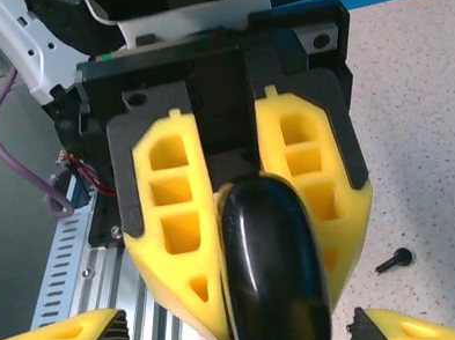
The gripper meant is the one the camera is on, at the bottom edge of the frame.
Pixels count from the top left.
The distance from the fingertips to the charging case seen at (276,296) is 12 mm.
